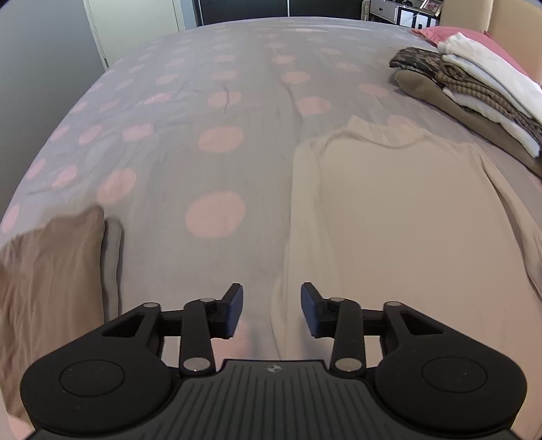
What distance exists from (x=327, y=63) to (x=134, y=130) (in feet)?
1.72

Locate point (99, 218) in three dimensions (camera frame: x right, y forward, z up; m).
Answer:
(-0.205, 0.258, 0.002)

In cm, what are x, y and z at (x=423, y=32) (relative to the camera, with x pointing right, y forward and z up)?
(79.7, 91.2, 100.6)

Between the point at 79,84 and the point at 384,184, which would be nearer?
the point at 384,184

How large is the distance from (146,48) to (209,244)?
3.949ft

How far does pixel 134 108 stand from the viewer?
518 mm

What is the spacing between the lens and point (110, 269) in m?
0.25

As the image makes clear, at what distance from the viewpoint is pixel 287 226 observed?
0.29 m

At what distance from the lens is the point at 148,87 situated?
597 millimetres

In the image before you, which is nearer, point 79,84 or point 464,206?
point 464,206

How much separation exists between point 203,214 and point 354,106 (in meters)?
0.36

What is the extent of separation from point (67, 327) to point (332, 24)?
146.2cm

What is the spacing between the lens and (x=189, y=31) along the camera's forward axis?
3.376ft

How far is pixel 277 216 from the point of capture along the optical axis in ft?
1.00

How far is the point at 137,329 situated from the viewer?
0.08 m

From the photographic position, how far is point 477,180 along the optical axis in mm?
328

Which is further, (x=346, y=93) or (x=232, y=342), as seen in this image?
(x=346, y=93)

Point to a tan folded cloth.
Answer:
[47,291]
